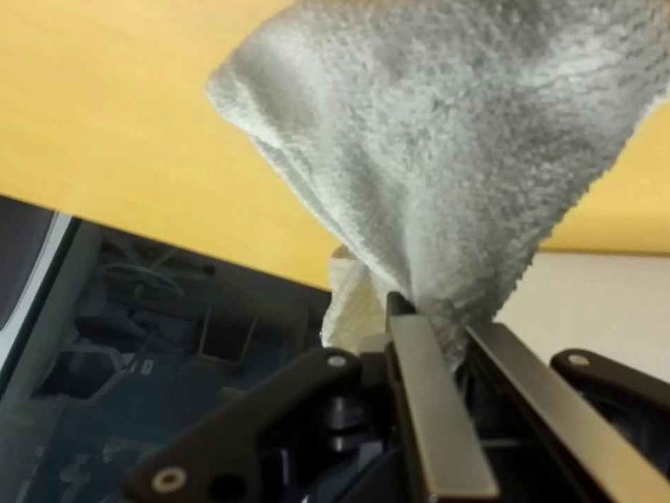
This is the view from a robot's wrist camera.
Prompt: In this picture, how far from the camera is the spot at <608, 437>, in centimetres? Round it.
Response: 9 centimetres

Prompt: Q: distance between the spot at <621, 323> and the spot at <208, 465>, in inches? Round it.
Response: 18 inches

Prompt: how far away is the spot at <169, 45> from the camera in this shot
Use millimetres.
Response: 356 millimetres

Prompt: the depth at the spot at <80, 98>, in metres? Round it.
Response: 0.43 metres

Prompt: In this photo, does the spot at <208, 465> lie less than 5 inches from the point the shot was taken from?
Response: yes

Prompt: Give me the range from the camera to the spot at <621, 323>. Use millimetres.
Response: 452 millimetres

